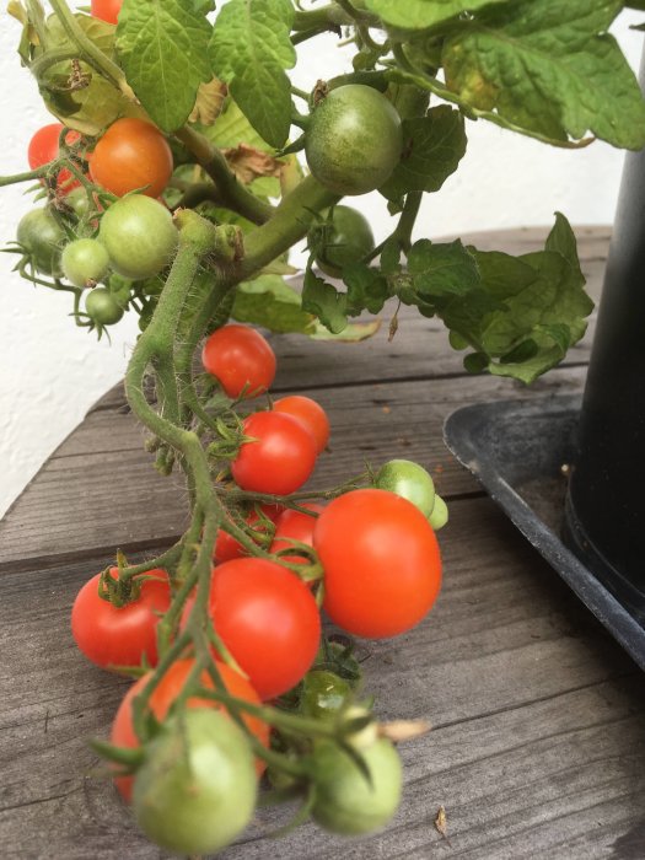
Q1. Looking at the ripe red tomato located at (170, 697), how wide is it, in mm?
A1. Something like 29 mm.

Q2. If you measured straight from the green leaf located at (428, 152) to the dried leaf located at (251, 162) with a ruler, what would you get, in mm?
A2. Somewhere around 104 mm.

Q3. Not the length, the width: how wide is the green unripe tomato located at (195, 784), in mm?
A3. Close to 22 mm.

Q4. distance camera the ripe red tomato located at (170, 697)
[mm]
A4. Somewhere near 239 mm.

